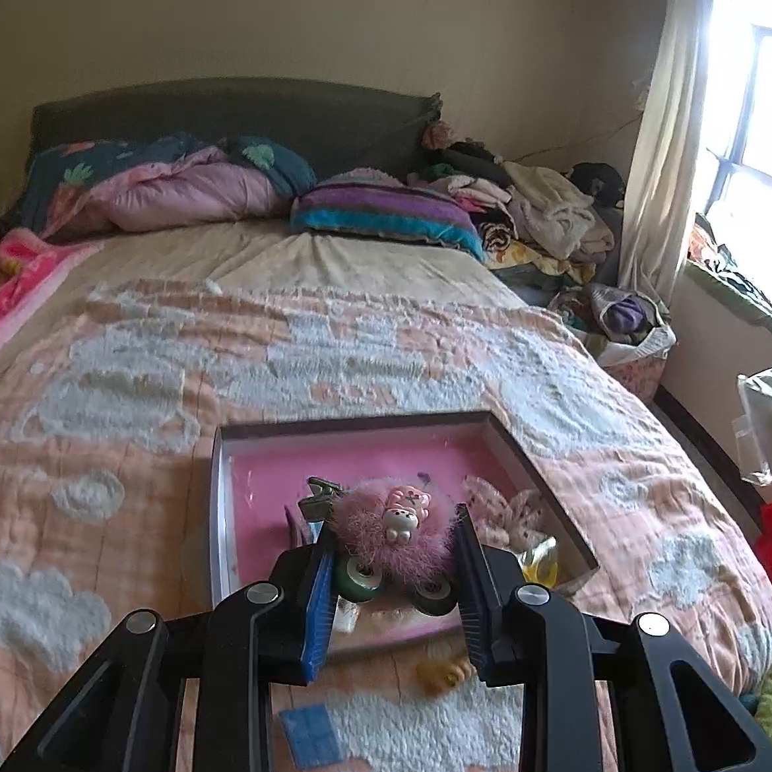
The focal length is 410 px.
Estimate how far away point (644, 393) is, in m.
1.500
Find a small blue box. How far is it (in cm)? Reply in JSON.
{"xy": [309, 734], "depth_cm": 18.7}
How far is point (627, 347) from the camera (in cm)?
138.1
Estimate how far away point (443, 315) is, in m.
0.752
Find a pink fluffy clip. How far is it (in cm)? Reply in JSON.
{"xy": [394, 525], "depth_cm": 9.8}
